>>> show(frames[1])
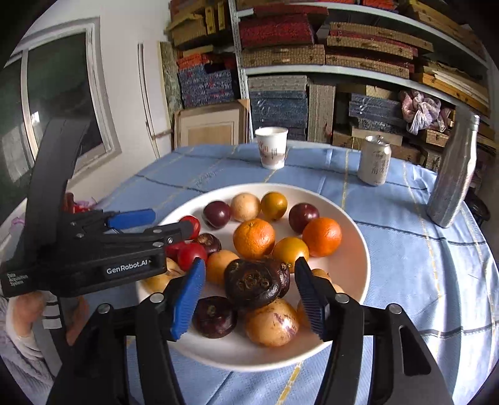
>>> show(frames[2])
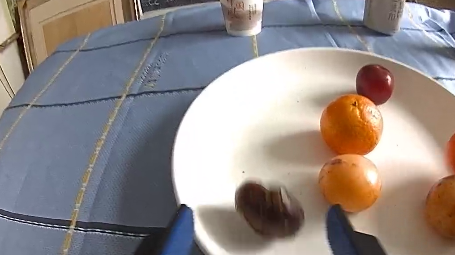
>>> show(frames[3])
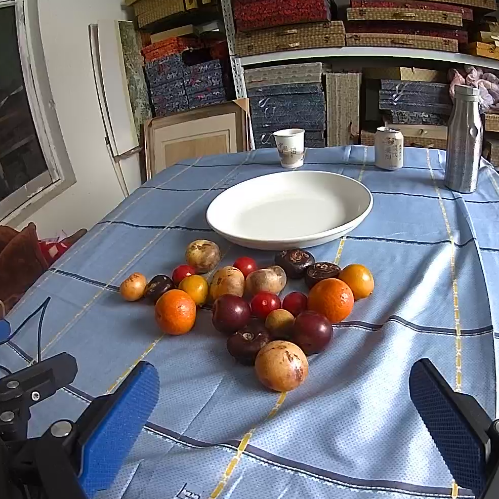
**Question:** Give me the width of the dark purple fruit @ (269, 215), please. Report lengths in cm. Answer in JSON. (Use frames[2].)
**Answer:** {"value_cm": 2.7}

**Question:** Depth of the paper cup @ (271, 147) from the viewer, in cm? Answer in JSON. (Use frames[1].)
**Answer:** {"value_cm": 39.2}

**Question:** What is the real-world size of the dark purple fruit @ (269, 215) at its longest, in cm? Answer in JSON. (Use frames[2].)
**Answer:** {"value_cm": 3.9}

